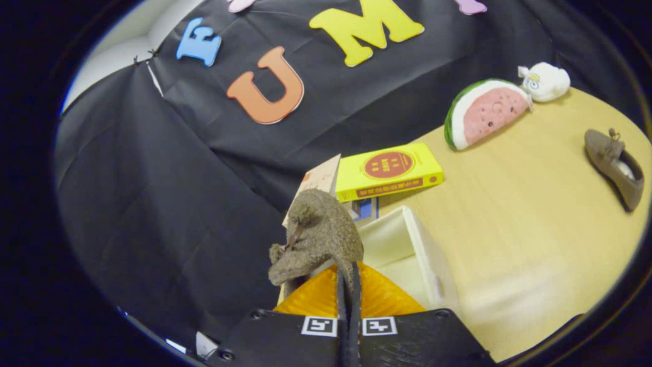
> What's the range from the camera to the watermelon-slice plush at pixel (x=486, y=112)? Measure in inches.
14.6 inches
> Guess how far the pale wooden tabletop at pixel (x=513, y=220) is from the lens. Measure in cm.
23.6 centimeters
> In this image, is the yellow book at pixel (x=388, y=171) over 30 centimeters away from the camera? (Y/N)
Y
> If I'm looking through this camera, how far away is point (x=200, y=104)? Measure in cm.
80.8 centimeters
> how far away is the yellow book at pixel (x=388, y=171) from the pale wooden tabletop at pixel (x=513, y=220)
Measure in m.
0.325 meters
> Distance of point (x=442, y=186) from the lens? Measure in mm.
435 millimeters
